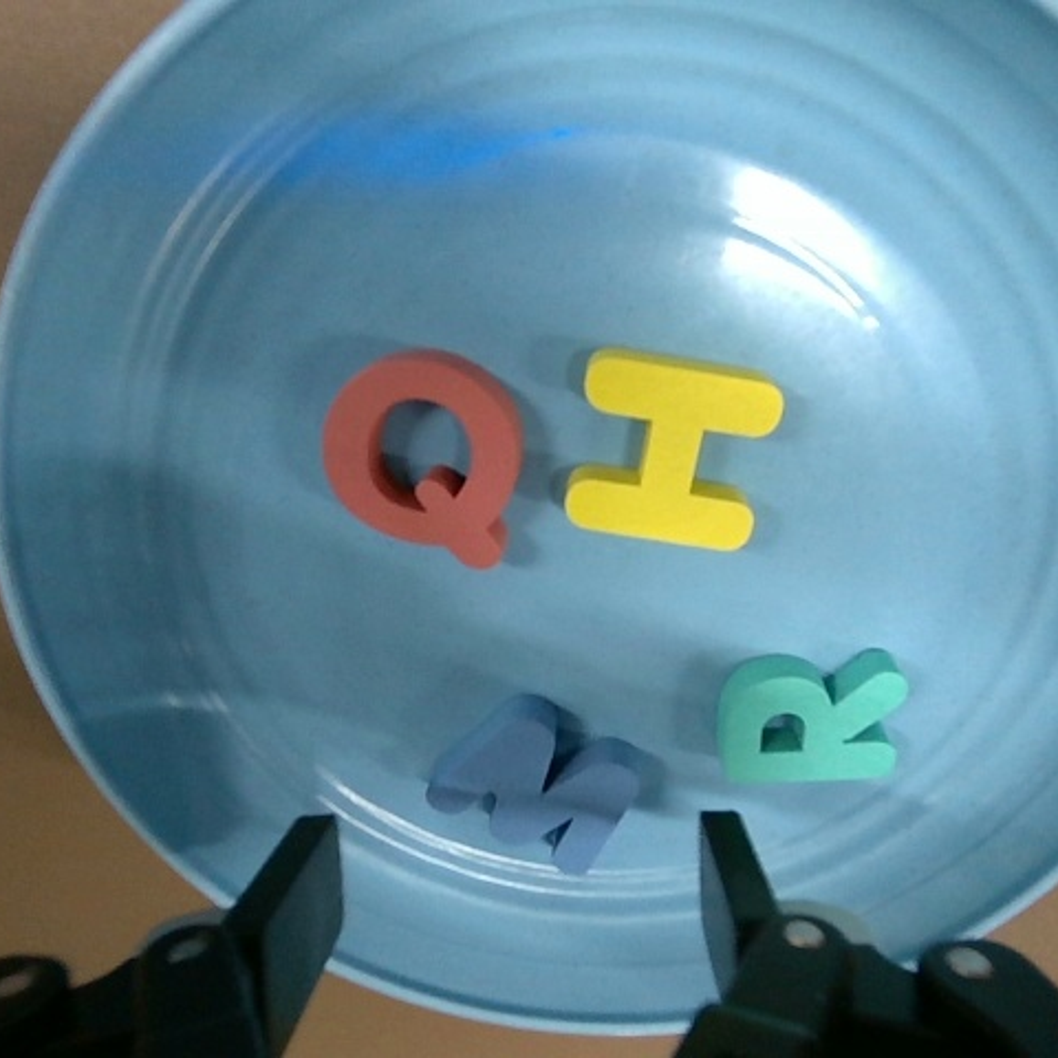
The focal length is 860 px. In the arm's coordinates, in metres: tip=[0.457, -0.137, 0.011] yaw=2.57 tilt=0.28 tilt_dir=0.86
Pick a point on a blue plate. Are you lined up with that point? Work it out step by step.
Blue plate: at (935, 214)
Where the gripper would land: (522, 818)
Gap right in the picture ≈ 0.066 m
Gap up in the picture ≈ 0.112 m
Picture right, in the arm's axes = (cos(yaw), sin(yaw)) = (cos(2.57), sin(2.57)) = (-0.841, 0.541)
Picture up, in the arm's axes = (-sin(yaw), cos(yaw)) = (-0.541, -0.841)
Move = gap right · picture right + gap up · picture up = 0.066 · (-0.841, 0.541) + 0.112 · (-0.541, -0.841) = (-0.116, -0.058) m
Goal = tip + move = (0.457, -0.137) + (-0.116, -0.058) = (0.341, -0.195) m
Distance to move = √((-0.116)² + (-0.058)²) = 0.130 m
Lined up (within 0.02 m)? 0.130 ≥ 0.02, so no
